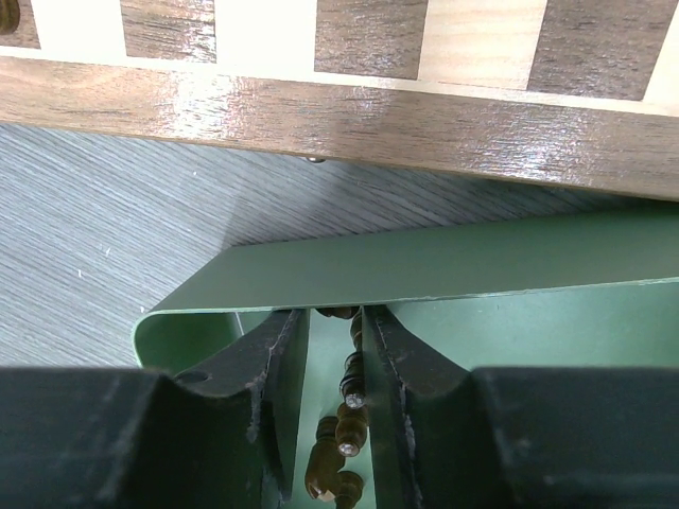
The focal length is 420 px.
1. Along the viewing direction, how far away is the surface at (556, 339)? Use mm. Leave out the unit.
171
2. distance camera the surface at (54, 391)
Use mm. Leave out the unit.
33
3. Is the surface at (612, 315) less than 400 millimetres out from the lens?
yes
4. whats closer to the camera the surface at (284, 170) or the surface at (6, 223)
surface at (284, 170)
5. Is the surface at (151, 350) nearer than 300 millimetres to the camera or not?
yes
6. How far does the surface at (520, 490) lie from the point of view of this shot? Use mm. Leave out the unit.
30
